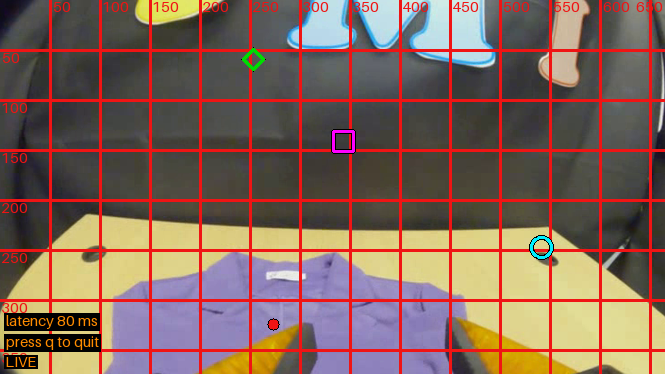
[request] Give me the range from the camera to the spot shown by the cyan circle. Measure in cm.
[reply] 51.4
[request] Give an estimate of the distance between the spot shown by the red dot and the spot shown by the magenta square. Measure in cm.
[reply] 36.3
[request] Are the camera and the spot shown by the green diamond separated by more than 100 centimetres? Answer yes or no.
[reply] no
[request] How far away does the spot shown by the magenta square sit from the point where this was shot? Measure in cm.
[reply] 51.8
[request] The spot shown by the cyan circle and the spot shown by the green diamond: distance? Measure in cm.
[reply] 76.0
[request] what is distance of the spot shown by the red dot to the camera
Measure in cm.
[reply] 31.5
